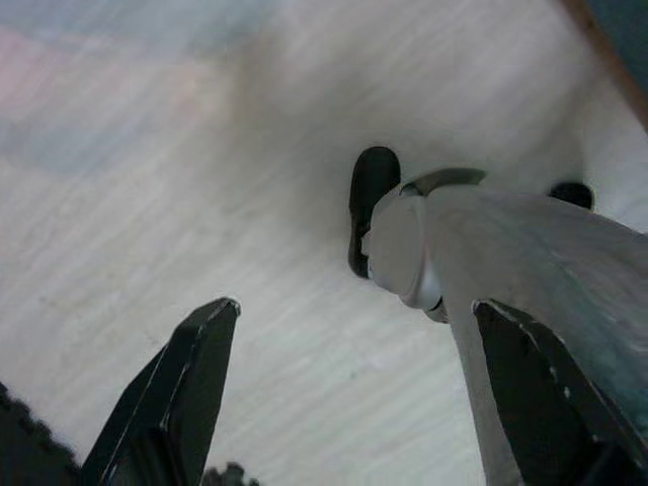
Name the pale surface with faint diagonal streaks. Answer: The floor
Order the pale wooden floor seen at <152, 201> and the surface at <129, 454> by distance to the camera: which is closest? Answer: the surface at <129, 454>
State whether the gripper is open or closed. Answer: The gripper is open.
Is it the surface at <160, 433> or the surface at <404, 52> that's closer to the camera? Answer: the surface at <160, 433>
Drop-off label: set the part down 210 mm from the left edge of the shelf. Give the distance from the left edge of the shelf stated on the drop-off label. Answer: The label says 210 mm from the left edge of the shelf.
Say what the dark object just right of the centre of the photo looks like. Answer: A black, rounded foot or wheel
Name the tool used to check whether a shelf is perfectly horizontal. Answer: A spirit level
